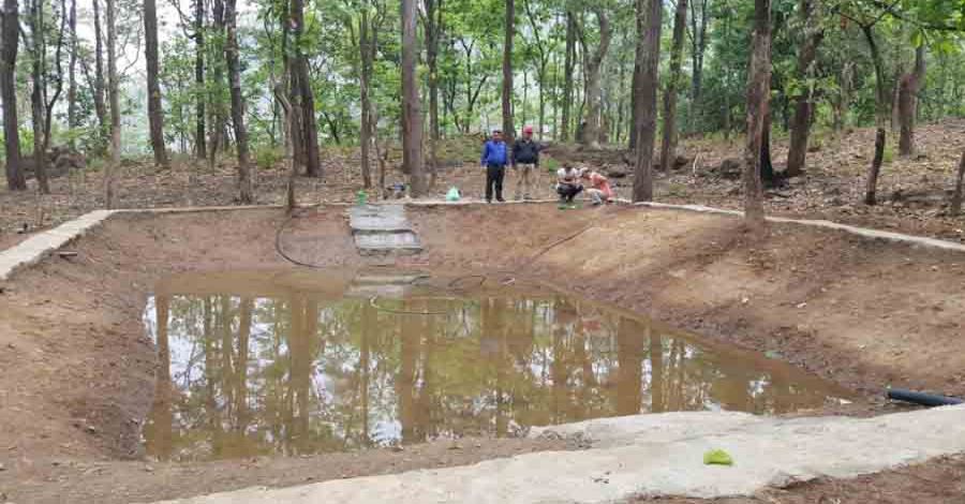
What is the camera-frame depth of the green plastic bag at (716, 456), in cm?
369.1
